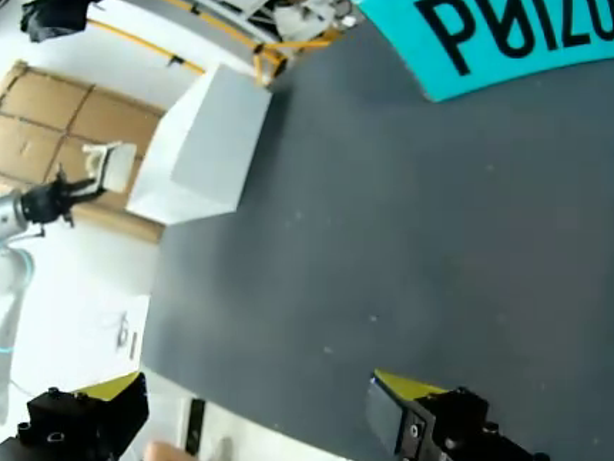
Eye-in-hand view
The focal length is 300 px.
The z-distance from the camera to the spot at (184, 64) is 137.6 cm.
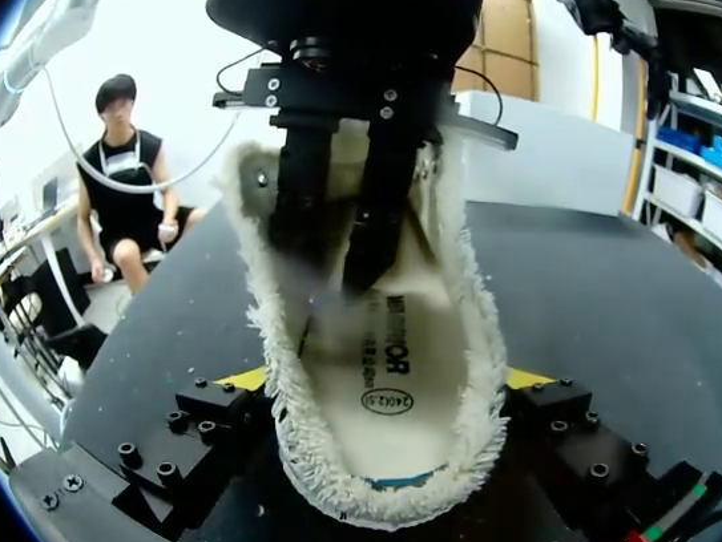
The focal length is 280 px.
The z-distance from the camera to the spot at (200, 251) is 24.4 cm.
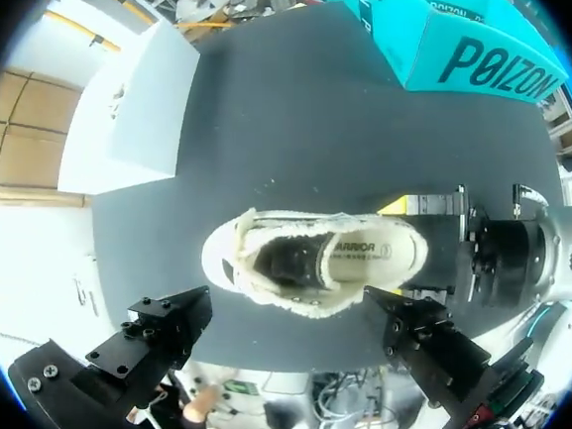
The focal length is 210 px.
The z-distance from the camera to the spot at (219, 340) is 28.7 cm.
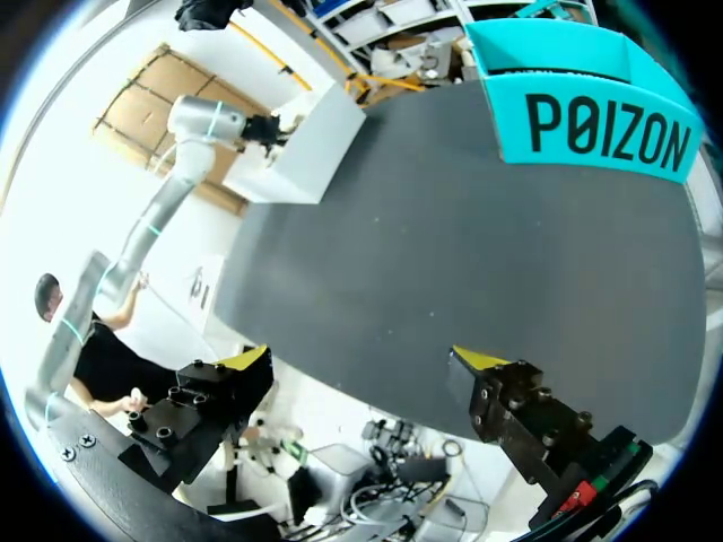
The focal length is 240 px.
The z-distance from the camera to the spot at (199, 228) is 128.1 cm.
